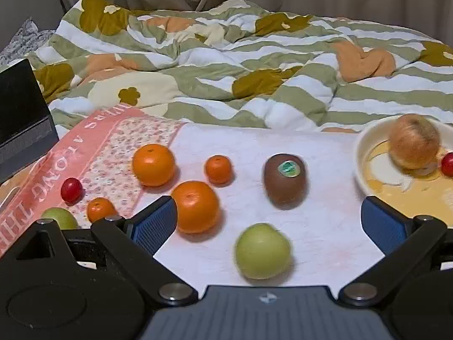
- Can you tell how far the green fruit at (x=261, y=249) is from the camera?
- About 0.268 m.
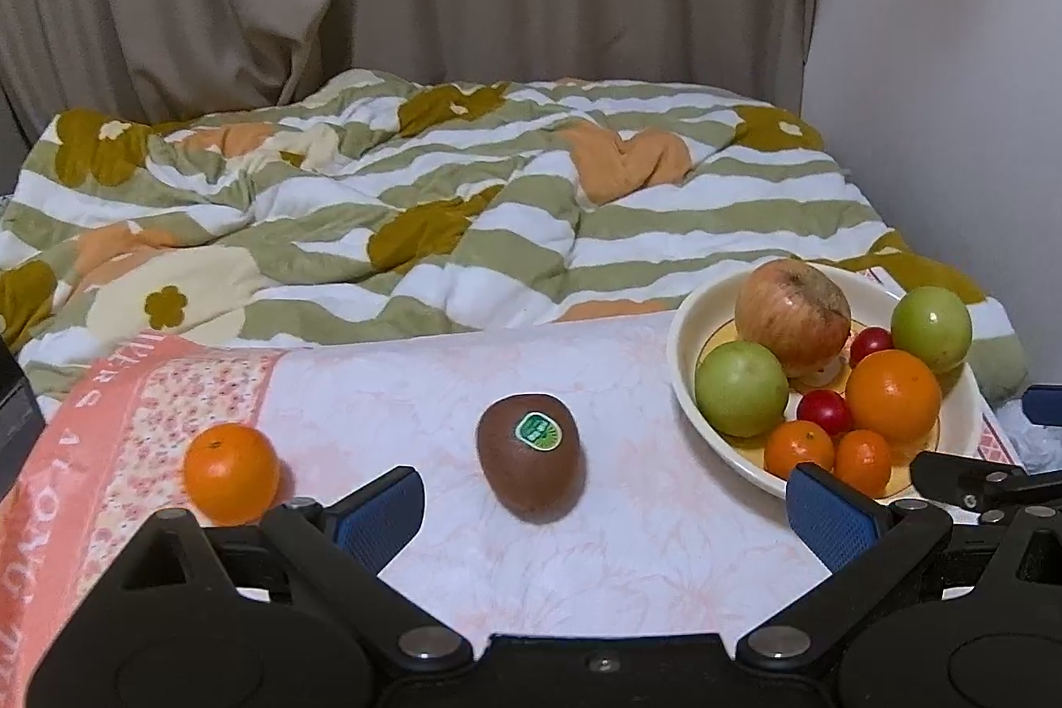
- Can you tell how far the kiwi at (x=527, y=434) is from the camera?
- About 0.280 m.
